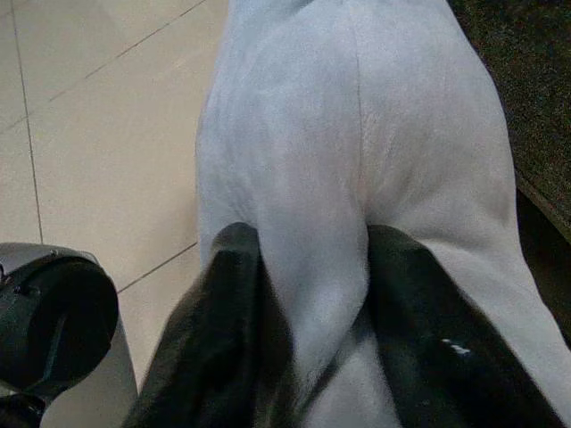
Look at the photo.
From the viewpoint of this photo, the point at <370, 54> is 0.091 meters away.
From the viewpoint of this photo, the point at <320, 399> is 0.074 meters away.
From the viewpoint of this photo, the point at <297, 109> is 0.083 meters away.
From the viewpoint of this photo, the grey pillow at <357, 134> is 0.083 meters away.
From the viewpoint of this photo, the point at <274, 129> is 0.084 meters away.
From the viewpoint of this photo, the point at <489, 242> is 0.104 meters away.
